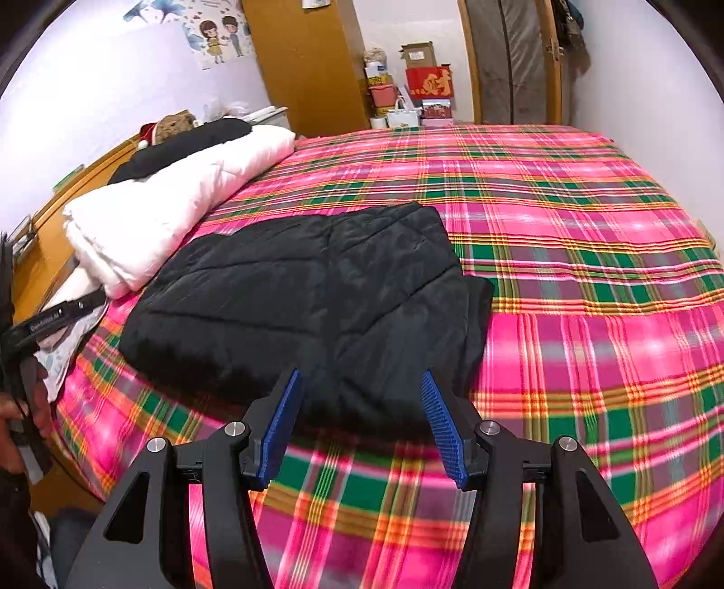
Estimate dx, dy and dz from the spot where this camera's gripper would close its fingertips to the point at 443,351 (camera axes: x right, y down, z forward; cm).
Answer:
(6.3, 0.0, 7.4)

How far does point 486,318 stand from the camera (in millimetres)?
262

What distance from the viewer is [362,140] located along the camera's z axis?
0.935 metres

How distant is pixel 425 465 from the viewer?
0.717 feet

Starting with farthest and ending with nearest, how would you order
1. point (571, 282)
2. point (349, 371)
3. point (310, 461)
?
point (571, 282)
point (310, 461)
point (349, 371)

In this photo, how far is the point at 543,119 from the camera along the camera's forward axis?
1.888 m

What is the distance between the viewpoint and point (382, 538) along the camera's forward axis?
0.586ft

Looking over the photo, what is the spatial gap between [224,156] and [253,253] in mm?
686

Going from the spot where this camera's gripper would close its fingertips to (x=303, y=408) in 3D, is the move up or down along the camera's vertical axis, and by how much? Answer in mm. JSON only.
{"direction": "down", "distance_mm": 50}

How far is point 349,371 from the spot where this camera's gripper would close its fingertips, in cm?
8.4

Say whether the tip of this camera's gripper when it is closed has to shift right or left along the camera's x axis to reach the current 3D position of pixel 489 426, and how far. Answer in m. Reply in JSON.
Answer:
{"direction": "right", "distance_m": 0.041}

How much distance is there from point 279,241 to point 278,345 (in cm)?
13.7

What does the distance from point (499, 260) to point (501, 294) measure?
66 mm

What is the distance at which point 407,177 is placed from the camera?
24.28 inches

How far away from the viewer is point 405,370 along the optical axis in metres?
0.203

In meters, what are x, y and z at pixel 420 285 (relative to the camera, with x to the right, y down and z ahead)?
(0.054, -0.017, 0.244)

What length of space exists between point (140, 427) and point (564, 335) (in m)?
0.593

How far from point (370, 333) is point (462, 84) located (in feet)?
8.640

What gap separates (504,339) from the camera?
0.284 metres

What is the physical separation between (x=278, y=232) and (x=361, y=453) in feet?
0.883

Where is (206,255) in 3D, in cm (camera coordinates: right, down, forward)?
(-22.0, -7.0, 35.1)

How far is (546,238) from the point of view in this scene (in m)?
0.371

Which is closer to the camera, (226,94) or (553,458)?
(553,458)

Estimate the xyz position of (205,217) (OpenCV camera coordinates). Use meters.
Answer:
(-0.489, -0.274, 0.754)

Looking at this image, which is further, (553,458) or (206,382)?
(206,382)

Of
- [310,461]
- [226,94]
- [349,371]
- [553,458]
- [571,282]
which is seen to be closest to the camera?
[553,458]

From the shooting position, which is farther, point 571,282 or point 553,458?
point 571,282
